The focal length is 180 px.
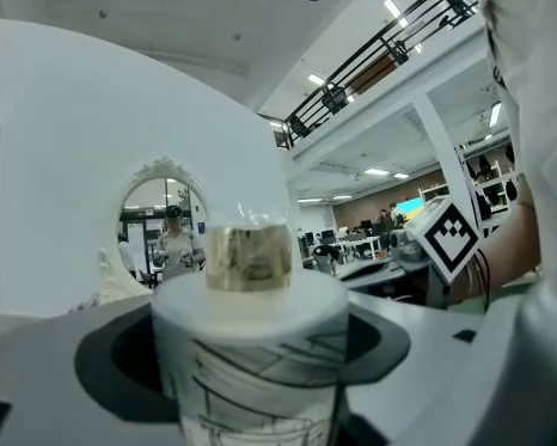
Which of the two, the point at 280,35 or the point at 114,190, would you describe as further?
the point at 280,35

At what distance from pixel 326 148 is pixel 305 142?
50.4 centimetres

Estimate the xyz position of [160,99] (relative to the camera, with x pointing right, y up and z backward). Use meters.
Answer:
(-0.709, 0.760, -0.803)

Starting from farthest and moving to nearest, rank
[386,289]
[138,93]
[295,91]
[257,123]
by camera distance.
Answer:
1. [295,91]
2. [257,123]
3. [138,93]
4. [386,289]

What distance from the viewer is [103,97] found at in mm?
582

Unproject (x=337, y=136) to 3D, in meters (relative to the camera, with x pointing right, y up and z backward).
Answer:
(1.070, 1.461, -2.912)

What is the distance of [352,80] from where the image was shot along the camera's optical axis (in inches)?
103.27

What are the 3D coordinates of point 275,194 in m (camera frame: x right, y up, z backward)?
(-0.018, 0.193, -1.212)

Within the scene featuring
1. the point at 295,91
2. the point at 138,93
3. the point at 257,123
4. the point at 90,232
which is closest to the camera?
the point at 90,232

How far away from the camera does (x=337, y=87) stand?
287.3 cm

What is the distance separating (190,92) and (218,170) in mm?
639

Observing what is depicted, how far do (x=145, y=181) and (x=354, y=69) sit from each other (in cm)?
378.0

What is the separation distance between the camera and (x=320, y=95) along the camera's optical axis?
10.437 ft

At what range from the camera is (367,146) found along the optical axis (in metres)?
3.260

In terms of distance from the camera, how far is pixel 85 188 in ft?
1.735

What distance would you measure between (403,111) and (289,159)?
91.90 inches

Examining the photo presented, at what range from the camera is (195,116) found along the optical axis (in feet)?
3.046

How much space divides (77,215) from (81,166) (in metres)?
0.247

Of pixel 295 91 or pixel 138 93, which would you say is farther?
pixel 295 91

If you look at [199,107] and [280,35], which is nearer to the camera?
[199,107]

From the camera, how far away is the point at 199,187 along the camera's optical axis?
856 millimetres

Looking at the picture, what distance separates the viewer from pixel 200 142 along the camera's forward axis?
0.915 m

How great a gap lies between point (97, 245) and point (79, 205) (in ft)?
0.697
